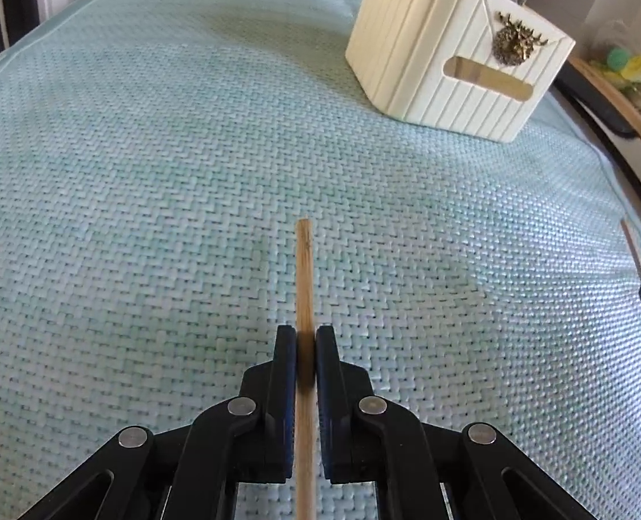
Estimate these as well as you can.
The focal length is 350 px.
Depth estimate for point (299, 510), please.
Around 9.3 centimeters.
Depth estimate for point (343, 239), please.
Around 17.3 centimeters.
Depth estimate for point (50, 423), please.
Around 9.1 centimeters.
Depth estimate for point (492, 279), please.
Around 18.7 centimeters.
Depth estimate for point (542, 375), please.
Around 15.7 centimeters.
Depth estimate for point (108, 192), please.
Around 15.3 centimeters.
